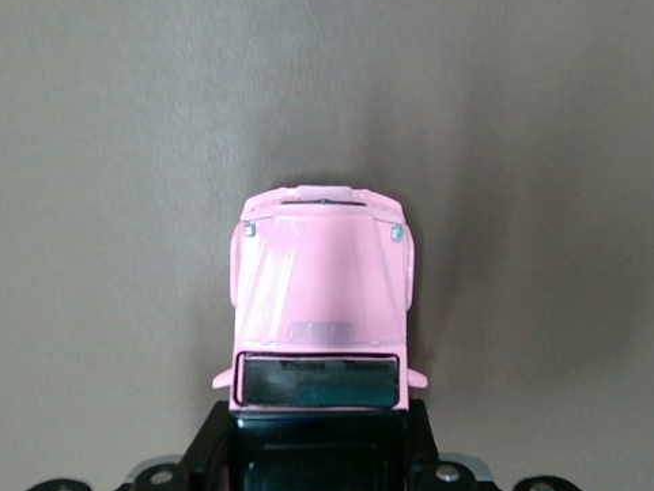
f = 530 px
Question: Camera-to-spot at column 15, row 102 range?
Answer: 6.3 inches

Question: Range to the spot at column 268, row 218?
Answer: 5.4 inches

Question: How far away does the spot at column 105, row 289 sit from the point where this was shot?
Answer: 6.6 inches

